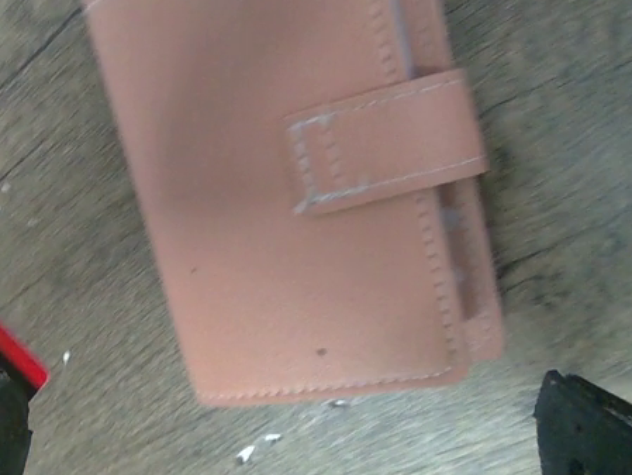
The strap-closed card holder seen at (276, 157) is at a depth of 0.118 metres.
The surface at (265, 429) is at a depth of 0.157 metres.
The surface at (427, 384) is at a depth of 0.121 metres.
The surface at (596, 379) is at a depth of 0.136 metres.
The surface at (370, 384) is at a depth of 0.123 metres.
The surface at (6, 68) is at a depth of 0.150 metres.
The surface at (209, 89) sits 0.120 metres from the camera.
